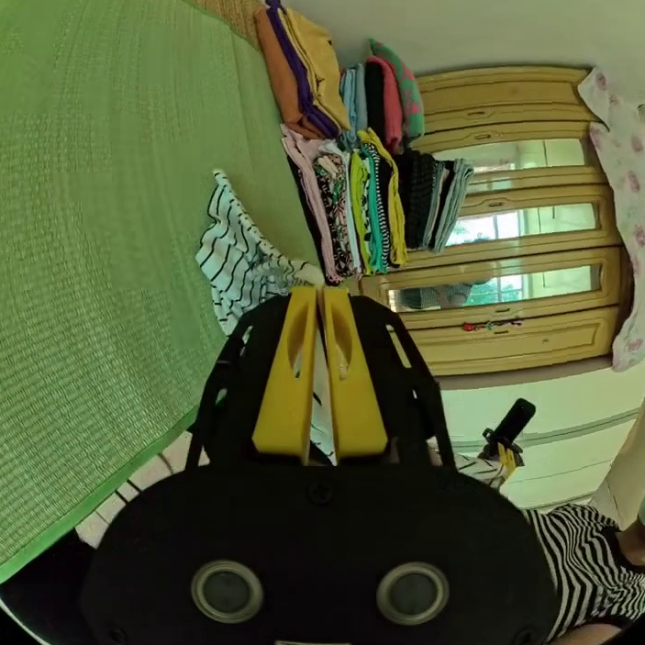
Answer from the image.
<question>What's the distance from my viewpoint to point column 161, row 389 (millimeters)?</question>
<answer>348 mm</answer>
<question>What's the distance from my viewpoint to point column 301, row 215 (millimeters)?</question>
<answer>809 mm</answer>
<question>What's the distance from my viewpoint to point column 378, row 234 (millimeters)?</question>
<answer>841 mm</answer>
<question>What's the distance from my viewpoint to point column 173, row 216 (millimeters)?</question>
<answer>375 mm</answer>
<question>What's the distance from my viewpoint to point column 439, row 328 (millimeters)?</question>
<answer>2030 mm</answer>
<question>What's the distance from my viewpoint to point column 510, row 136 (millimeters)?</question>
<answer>1197 mm</answer>
